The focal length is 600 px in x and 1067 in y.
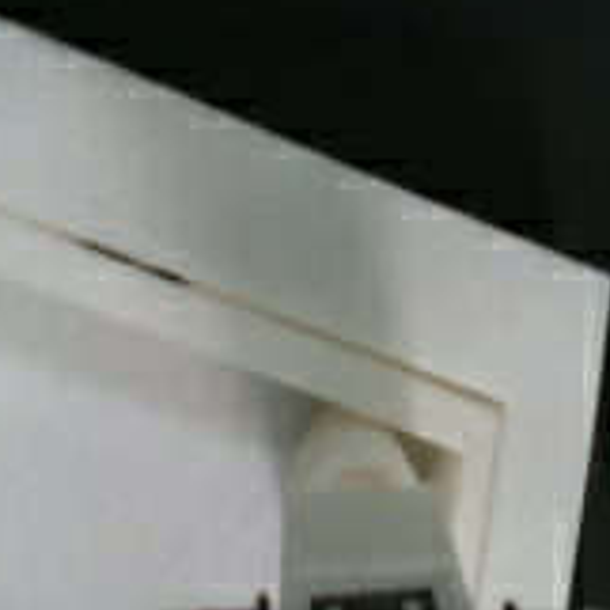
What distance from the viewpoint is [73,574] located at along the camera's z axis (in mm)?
151

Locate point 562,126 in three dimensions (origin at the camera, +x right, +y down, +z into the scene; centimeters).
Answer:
(6.6, -2.6, 15.1)

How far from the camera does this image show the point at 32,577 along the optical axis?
5.94 inches

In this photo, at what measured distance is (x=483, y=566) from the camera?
0.130 meters

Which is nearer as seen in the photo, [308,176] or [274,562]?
[308,176]

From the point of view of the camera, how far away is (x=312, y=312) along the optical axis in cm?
12.4

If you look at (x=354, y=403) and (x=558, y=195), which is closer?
(x=354, y=403)

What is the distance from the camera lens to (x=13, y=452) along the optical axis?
0.149 metres

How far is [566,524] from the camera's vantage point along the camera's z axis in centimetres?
13.0

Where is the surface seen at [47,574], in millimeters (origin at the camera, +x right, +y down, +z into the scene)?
(-63, 37, 151)

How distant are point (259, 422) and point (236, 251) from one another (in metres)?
0.035

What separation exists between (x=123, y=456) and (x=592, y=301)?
0.366ft

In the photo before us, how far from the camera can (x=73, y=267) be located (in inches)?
4.81

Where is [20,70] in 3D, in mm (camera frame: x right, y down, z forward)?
(-54, -25, 120)

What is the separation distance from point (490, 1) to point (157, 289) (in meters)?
0.090

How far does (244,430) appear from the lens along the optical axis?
0.150 metres

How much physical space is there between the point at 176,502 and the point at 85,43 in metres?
0.065

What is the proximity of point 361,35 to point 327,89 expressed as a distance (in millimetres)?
11

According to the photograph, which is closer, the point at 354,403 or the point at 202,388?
the point at 354,403

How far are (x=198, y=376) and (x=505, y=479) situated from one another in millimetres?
74

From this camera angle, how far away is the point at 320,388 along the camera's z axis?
12.5 centimetres
